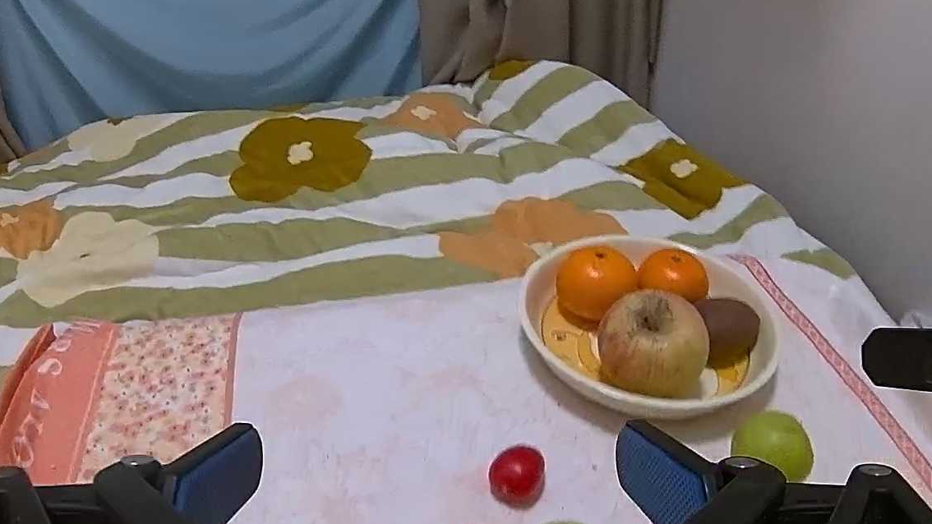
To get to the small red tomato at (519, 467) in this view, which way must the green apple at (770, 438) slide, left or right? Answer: left
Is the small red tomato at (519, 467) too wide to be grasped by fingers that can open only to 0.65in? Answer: yes
